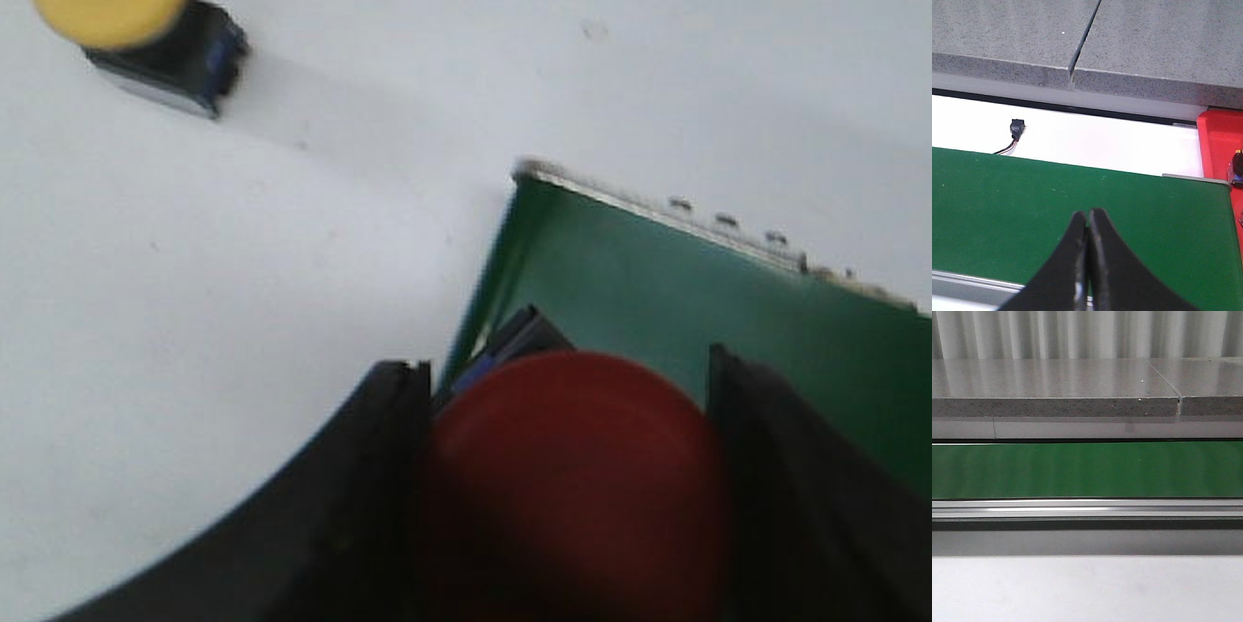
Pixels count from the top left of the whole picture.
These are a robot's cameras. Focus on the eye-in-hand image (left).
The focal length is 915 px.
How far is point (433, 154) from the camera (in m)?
0.308
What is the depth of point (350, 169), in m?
0.305
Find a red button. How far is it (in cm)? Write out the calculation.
Location: (575, 525)
Edge pixels: (423, 454), (720, 614)
Apparent size = sqrt((720 - 423)**2 + (614 - 454)**2) = 337 px
Physical size ~ 3.8 cm
Depth = focal length * physical size / apparent size = 915 * 3.8 / 337 = 10.3 cm
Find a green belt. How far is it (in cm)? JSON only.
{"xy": [843, 407], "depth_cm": 24.0}
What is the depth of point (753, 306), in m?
0.242
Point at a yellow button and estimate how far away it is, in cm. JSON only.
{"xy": [130, 2], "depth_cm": 23.4}
